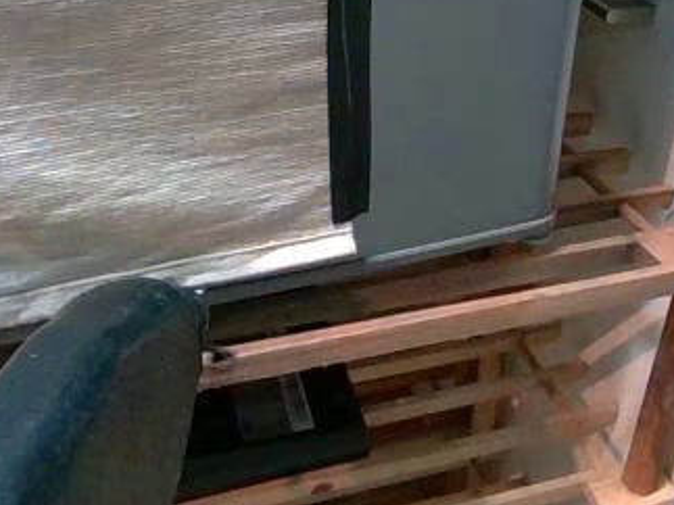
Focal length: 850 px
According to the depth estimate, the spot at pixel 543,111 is 14 inches from the camera.
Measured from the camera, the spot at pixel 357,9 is 11 inches away.
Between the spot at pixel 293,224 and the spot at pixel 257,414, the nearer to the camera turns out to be the spot at pixel 293,224.
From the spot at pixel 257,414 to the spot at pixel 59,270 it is 9 inches.
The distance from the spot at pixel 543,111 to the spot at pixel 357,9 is 4 inches.
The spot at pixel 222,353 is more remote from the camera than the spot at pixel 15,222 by 2 inches.
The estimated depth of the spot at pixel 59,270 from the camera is 12 inches.
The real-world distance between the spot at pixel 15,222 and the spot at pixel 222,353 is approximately 4 inches.
